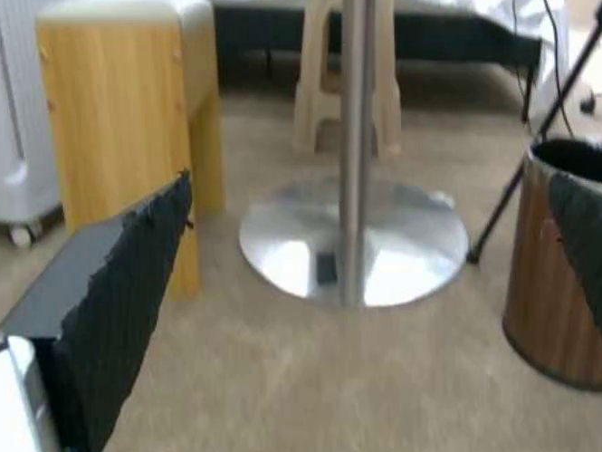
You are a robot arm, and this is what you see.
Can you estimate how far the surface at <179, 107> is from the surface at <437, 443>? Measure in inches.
23.3 in.

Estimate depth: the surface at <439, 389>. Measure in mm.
708 mm.

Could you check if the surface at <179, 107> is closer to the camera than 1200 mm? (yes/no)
Yes.

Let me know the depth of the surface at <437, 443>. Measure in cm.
63.2 cm.

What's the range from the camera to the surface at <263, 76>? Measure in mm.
2505 mm.

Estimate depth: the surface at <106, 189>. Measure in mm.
839 mm.

